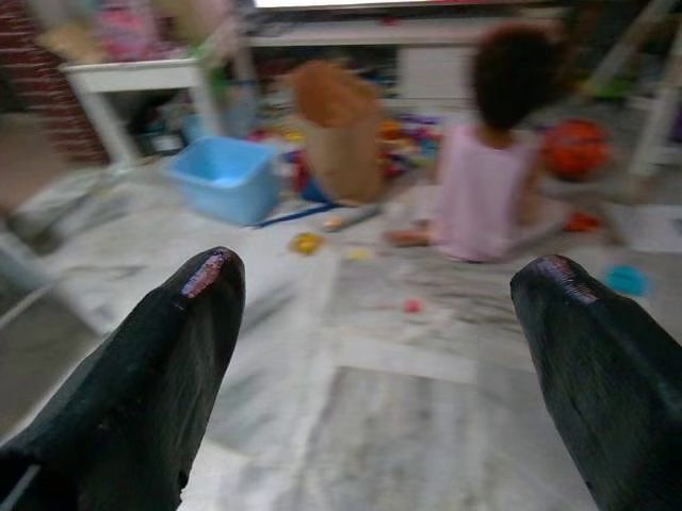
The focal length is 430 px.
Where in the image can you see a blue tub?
(230, 176)

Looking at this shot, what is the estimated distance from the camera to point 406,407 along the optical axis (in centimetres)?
91.7

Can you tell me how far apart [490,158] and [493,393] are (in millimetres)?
508

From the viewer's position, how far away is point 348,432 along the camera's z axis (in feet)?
2.93

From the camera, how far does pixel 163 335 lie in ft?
0.21

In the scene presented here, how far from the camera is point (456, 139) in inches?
38.23

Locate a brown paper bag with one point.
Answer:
(336,129)

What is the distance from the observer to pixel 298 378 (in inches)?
38.71

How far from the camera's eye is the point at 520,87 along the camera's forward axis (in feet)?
2.74

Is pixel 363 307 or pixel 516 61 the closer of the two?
pixel 516 61

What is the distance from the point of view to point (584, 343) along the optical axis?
73mm

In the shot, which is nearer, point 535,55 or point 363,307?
point 535,55

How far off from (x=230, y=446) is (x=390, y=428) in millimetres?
333

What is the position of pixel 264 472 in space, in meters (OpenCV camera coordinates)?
(-0.151, 0.441, 0.852)

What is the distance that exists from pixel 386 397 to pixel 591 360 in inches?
36.11

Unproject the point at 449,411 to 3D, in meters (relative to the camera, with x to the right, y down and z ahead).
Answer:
(0.227, 0.340, 0.905)

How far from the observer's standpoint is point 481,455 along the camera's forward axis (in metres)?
0.85

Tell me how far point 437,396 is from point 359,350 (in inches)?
8.00
